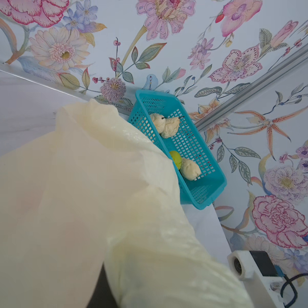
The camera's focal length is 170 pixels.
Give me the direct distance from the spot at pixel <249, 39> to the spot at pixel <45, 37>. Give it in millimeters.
~572 millimeters
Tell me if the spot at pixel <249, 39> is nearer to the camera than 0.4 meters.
no
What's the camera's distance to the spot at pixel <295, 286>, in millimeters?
~615 millimeters
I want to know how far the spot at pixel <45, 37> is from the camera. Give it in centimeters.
~35 centimeters
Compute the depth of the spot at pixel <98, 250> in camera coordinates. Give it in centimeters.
~21 centimeters
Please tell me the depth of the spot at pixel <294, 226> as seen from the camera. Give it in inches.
~25 inches
